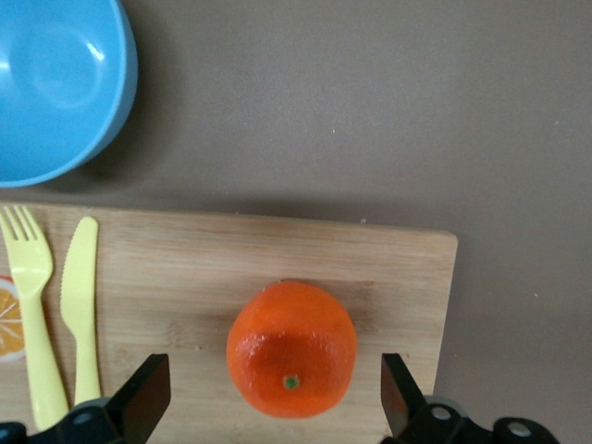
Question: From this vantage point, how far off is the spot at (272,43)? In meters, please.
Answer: 0.22 m

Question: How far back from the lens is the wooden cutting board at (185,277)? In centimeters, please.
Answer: 23 cm

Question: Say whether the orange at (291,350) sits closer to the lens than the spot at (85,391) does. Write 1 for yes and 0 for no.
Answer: 1

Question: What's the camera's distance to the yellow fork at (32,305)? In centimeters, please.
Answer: 23 cm

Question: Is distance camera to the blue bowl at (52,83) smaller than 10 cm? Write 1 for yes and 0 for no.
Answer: 0

